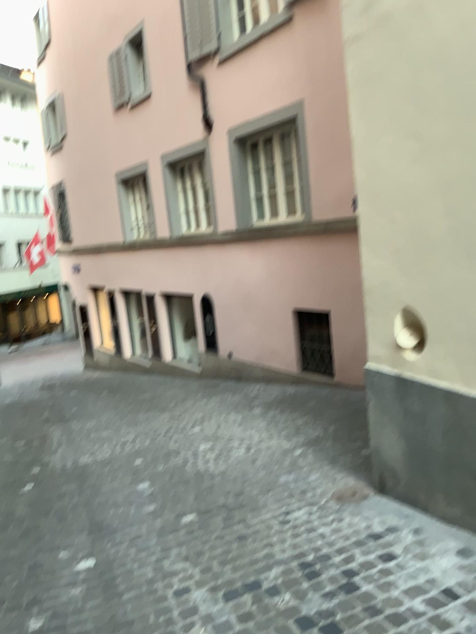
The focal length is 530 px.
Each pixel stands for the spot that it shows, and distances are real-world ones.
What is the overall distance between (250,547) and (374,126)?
8.48 ft

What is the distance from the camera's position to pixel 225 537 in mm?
3301

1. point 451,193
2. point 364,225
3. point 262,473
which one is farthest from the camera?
point 262,473

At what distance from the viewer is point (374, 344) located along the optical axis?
339cm

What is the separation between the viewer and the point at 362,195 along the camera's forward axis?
3287 mm

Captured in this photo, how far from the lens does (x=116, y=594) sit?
2.88m

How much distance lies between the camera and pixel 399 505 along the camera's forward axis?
132 inches

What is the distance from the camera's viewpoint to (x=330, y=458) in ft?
14.2

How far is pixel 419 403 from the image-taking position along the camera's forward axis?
123 inches

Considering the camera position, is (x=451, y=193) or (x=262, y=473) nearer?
(x=451, y=193)

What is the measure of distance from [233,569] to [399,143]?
2533 mm

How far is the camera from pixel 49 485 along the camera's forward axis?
4.77 m

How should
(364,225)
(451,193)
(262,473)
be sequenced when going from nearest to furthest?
(451,193) → (364,225) → (262,473)

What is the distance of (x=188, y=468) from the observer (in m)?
4.67

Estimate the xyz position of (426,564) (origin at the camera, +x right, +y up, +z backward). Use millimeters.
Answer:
(931, -1241, -2631)

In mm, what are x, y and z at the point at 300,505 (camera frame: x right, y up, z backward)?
(411, -1282, -3568)

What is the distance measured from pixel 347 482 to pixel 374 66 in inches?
107

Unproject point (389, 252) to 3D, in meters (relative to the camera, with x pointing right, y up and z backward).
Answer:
(0.90, 0.37, -3.17)

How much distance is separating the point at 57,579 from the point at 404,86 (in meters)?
3.43

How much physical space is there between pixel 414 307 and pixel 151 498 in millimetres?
2510

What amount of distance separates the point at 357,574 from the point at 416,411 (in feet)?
3.29
